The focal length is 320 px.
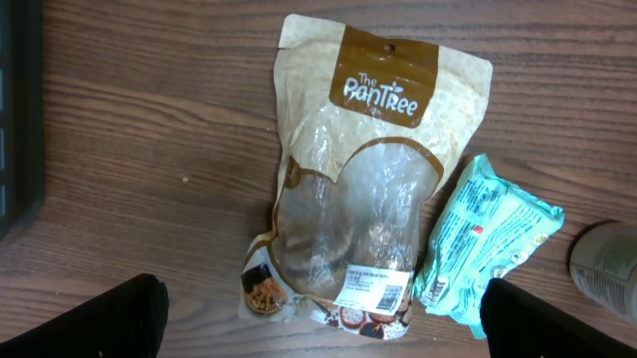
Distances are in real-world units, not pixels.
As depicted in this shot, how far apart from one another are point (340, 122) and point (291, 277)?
0.114 metres

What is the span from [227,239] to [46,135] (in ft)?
0.522

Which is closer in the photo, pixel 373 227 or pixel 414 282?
pixel 373 227

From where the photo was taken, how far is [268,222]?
10.18 inches

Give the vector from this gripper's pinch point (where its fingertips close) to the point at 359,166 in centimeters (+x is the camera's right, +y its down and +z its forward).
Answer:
(2.8, -4.2, 12.9)

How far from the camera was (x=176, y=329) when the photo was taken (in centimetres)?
27.4

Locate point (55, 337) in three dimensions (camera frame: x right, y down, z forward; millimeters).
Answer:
(-50, 30, 60)

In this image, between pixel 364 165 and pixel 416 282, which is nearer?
pixel 364 165

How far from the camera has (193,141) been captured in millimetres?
248

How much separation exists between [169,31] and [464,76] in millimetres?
215

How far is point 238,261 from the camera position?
10.39 inches

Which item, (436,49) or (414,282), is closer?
(436,49)

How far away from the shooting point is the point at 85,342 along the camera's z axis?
0.067 meters

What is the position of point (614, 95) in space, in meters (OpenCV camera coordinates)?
(0.224, -0.063, 0.244)

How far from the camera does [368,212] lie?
228mm

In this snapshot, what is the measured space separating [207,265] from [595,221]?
31.8 centimetres

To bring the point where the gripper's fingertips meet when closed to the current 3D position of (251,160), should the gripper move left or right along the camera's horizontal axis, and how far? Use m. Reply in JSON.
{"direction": "left", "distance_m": 0.052}

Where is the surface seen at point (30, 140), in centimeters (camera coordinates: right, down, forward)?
(-20.5, -2.7, 22.7)

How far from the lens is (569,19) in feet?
0.769

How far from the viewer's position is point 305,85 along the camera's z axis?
0.214m

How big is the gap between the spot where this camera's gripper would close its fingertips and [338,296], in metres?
0.143

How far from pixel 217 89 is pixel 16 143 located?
0.134 meters

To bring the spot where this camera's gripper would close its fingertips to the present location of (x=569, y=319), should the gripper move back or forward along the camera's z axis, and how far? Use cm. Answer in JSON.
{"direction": "back", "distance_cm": 2.7}

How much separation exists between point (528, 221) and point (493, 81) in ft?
0.347

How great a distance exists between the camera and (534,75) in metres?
0.241
